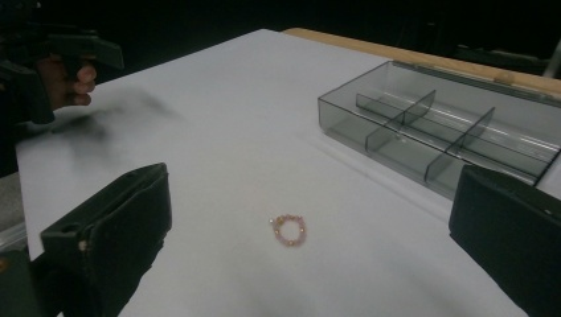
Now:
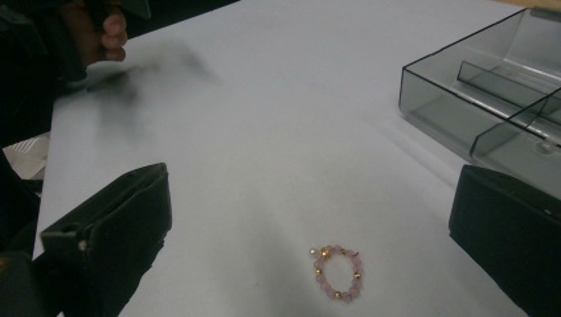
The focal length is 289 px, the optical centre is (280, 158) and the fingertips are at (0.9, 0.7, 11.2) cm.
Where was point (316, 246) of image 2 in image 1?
[273, 217]
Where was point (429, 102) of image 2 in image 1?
[340, 121]
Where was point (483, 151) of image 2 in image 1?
[374, 147]
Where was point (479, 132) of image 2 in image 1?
[367, 135]
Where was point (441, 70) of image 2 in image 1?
[344, 99]
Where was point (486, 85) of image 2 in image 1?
[375, 109]
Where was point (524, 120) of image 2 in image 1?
[394, 127]
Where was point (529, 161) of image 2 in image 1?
[404, 152]
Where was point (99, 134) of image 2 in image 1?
[75, 166]
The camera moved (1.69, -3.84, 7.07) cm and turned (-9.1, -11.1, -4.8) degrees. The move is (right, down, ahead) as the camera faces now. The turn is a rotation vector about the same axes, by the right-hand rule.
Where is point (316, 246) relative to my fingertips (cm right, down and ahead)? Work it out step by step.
Same point in image 1: (273, 217)
Lens distortion: small
Corrected for the turn = (273, 217) rotated by (9.1, 11.1, 4.8) degrees = (326, 172)
Parallax in y = 172 − 246 = -74 px
Pixels from centre = 172 − 158 = 14 px
Depth = (focal length × move down − pixels from centre × move ahead) ÷ parallax = (289 × (-3.84) − 14 × 7.07) ÷ (-74) = (-1109.76 − 98.98) ÷ (-74) = -1208.74 ÷ (-74) = 16.3 cm
Right of the camera = (x − centre x) × depth ÷ focal length = (316 − 280) × 16.3 ÷ 289 = 2.0 cm
Down from the camera = (y − centre y) × depth ÷ focal length = (246 − 158) × 16.3 ÷ 289 = 5.0 cm
Offset = (right, down, depth) − fingertips = (2.0, 5.0, 16.3) − (0.9, 0.7, 11.2) = (1.1, 4.3, 5.1) cm
Would closing now pinch that exact spot? no
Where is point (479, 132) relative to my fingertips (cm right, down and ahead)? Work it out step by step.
Same point in image 1: (367, 135)
Lens distortion: small
Corrected for the turn = (367, 135) rotated by (9.1, 11.1, 4.8) degrees = (440, 95)
Parallax in x = 440 − 479 = -39 px
Pixels from centre = 440 − 280 = 160 px
Depth = (focal length × move right − pixels from centre × move ahead) ÷ parallax = (289 × 1.69 − 160 × 7.07) ÷ (-39) = (488.41 − 1131.2) ÷ (-39) = -642.79 ÷ (-39) = 16.5 cm
Right of the camera = (x − centre x) × depth ÷ focal length = (479 − 280) × 16.5 ÷ 289 = 11.4 cm
Down from the camera = (y − centre y) × depth ÷ focal length = (132 − 158) × 16.5 ÷ 289 = -1.5 cm
Offset = (right, down, depth) − fingertips = (11.4, -1.5, 16.5) − (0.9, 0.7, 11.2) = (10.5, -2.2, 5.3) cm
Would closing now pinch that exact spot? no
